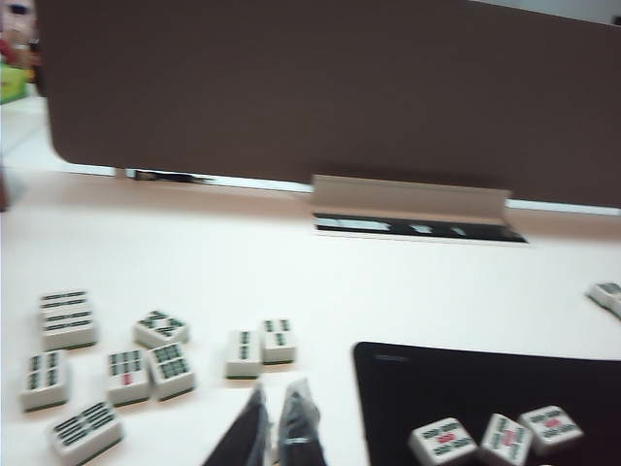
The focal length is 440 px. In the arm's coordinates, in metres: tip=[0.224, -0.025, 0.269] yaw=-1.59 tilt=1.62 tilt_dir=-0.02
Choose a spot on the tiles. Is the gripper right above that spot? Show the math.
Tiles: at (506, 439)
Spot straight below the gripper: below the picture
Gap right in the picture ≈ 0.194 m
Gap up in the picture ≈ 0.197 m
Picture right, in the arm's axes = (cos(yaw), sin(yaw)) = (cos(-1.59), sin(-1.59)) = (-0.019, -1.000)
Picture up, in the arm's axes = (-sin(yaw), cos(yaw)) = (1.000, -0.019)
Move = gap right · picture right + gap up · picture up = 0.194 · (-0.019, -1.000) + 0.197 · (1.000, -0.019) = (0.193, -0.198) m
Target = tip + move = (0.224, -0.025) + (0.193, -0.198) = (0.417, -0.223) m
Distance to move = √(0.193² + (-0.198)²) = 0.277 m
Lined up (within 0.02 m)? 0.277 ≥ 0.02, so no
